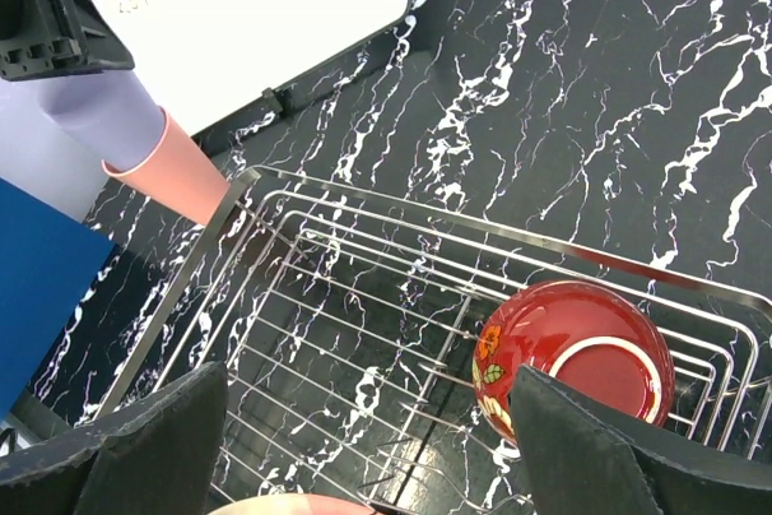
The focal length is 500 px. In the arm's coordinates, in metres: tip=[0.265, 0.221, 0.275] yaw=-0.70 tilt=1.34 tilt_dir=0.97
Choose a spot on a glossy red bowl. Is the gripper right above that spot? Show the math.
Glossy red bowl: at (572, 330)
Where the gripper would land: (515, 478)
Offset right in the image ≈ 0.060 m
Offset up in the image ≈ 0.059 m
Image right, in the arm's axes = (cos(yaw), sin(yaw)) = (cos(-0.70), sin(-0.70)) = (0.765, -0.644)
Image up, in the arm's axes = (-sin(yaw), cos(yaw)) = (0.644, 0.765)
Move = offset right · image right + offset up · image up = 0.060 · (0.765, -0.644) + 0.059 · (0.644, 0.765) = (0.084, 0.006) m
Target = tip + move = (0.265, 0.221) + (0.084, 0.006) = (0.349, 0.227) m
Distance to move = √(0.084² + 0.006²) = 0.084 m
Lined up (within 0.02 m)? 0.084 ≥ 0.02, so no
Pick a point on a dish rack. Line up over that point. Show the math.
Dish rack: at (343, 311)
Where the gripper would land: (515, 478)
Offset right in the image ≈ -0.137 m
Offset up in the image ≈ 0.160 m
Image right, in the arm's axes = (cos(yaw), sin(yaw)) = (cos(-0.70), sin(-0.70)) = (0.765, -0.644)
Image up, in the arm's axes = (-sin(yaw), cos(yaw)) = (0.644, 0.765)
Move = offset right · image right + offset up · image up = -0.137 · (0.765, -0.644) + 0.160 · (0.644, 0.765) = (-0.002, 0.211) m
Target = tip + move = (0.265, 0.221) + (-0.002, 0.211) = (0.263, 0.432) m
Distance to move = √((-0.002)² + 0.211²) = 0.211 m
Already lined up (within 0.02 m)? 0.211 ≥ 0.02, so no
